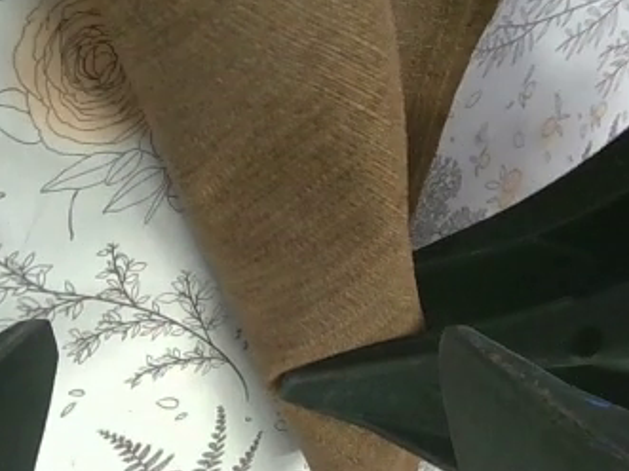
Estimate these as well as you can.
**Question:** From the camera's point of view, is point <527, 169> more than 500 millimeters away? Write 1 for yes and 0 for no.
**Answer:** 0

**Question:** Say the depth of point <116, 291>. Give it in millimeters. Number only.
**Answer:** 188

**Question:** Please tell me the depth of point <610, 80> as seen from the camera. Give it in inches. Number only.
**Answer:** 11.8

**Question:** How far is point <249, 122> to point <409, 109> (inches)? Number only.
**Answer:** 3.5

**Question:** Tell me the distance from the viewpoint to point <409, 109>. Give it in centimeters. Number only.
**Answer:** 22.2

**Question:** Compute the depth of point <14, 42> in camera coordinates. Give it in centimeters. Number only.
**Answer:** 14.1

